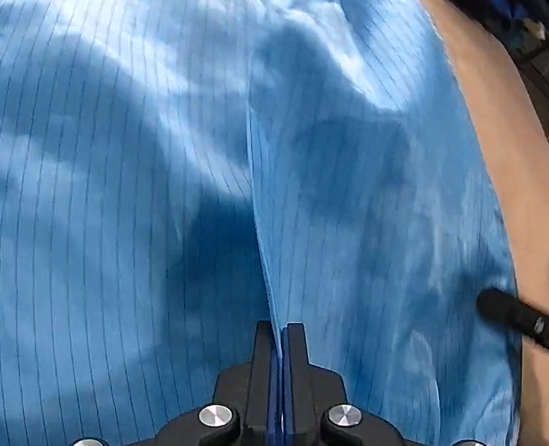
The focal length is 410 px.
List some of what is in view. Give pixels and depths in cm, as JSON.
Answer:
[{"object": "large light-blue pinstriped garment", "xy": [75, 130], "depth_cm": 12.0}]

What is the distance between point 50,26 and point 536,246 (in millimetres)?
375

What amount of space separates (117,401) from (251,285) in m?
0.058

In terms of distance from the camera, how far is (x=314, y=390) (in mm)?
85

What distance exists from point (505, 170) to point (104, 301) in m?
0.332

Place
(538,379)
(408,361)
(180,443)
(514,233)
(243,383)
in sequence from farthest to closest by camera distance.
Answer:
(514,233) > (538,379) > (408,361) > (243,383) > (180,443)

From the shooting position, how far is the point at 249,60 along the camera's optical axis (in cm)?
16.5

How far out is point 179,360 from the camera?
0.387ft

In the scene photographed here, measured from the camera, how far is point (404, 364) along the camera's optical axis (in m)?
0.135

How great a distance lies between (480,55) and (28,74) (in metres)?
0.459

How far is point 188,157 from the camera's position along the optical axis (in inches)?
5.32

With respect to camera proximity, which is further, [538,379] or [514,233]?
[514,233]

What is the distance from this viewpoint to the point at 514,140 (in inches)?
14.19

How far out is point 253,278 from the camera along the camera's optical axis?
13.6cm

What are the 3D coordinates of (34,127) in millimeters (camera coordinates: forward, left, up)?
(113, 78, 32)

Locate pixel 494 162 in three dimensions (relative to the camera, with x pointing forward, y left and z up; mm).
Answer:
(305, -186, 52)

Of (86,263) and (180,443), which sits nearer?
(180,443)

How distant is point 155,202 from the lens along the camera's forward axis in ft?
0.415
